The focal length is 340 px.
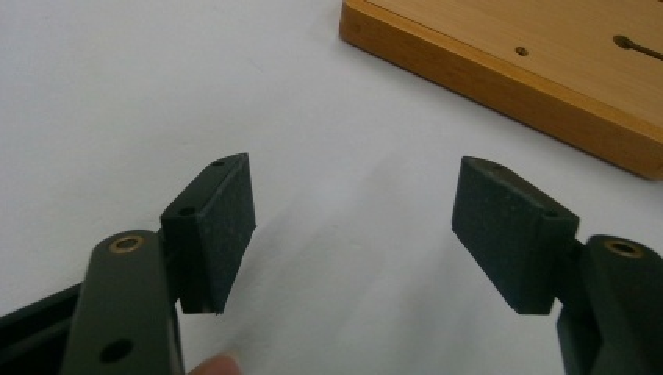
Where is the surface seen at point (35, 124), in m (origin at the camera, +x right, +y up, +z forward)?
(-0.118, 0.025, 0.134)

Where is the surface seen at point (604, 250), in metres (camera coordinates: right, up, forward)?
(0.054, -0.013, 0.067)

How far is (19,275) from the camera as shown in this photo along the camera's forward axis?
107 millimetres

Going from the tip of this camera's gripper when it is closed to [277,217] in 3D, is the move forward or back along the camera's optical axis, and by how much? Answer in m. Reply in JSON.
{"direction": "forward", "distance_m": 0.019}

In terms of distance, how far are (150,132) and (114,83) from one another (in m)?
0.033

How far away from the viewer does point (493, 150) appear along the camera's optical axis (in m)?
0.154

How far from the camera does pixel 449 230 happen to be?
133 millimetres

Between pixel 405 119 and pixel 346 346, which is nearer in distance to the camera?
pixel 346 346

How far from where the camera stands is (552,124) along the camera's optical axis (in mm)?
157

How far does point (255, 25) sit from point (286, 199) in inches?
4.01

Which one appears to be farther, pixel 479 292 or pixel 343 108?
pixel 343 108

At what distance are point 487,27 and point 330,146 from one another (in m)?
0.099

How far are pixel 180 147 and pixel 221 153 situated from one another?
0.054 ft

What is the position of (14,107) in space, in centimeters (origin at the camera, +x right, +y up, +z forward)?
(-12.9, 3.3, 13.7)

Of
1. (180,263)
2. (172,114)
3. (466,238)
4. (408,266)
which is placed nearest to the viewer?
(180,263)

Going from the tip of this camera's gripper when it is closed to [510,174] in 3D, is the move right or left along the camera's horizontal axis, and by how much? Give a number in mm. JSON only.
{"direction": "right", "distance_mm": 44}

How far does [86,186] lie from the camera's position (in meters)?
0.124

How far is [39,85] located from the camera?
0.143m

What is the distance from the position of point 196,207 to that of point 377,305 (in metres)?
0.074

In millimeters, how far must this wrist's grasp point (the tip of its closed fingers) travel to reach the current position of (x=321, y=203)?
28

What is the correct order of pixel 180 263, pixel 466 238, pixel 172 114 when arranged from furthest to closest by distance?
pixel 172 114, pixel 466 238, pixel 180 263

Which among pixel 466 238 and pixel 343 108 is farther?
pixel 343 108

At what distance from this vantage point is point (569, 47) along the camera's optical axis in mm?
164

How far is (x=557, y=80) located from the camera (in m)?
0.151

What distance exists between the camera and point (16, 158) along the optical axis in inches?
4.97

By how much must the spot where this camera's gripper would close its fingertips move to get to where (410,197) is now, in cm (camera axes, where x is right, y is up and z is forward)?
(2.7, -0.9, 3.0)

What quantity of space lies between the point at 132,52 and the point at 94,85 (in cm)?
2.4
